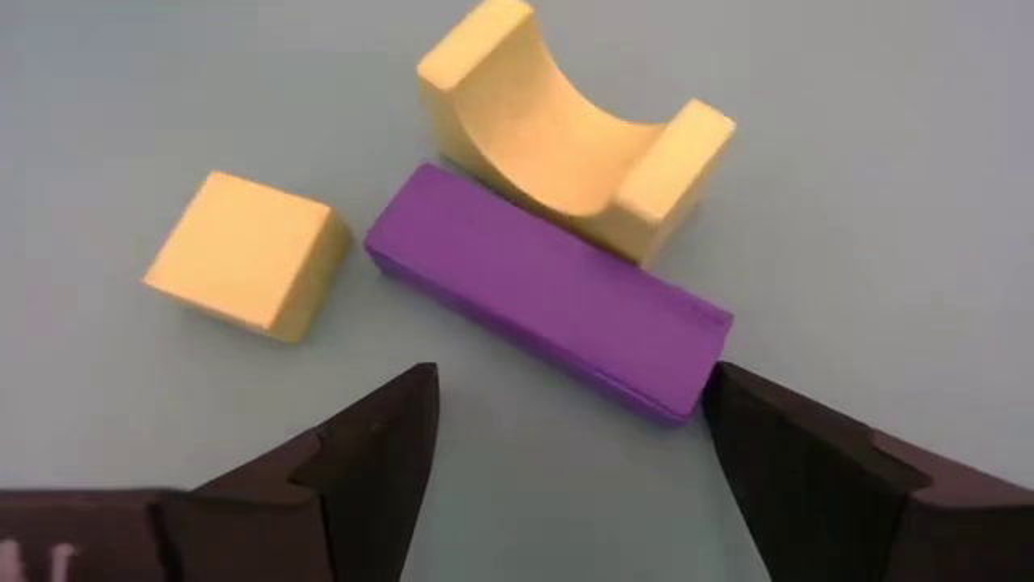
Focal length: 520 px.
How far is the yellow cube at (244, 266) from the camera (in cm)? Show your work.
Real size ~ 3.0 cm
Edges: (221, 318), (279, 190)
Apparent size = sqrt((279 - 221)**2 + (318 - 190)**2) = 141 px
Distance from the camera = focal length * real size / apparent size = 520 * 3.0 / 141 = 11.1 cm
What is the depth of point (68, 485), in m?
0.108
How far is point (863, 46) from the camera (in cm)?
14.4
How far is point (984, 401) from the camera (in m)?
0.109
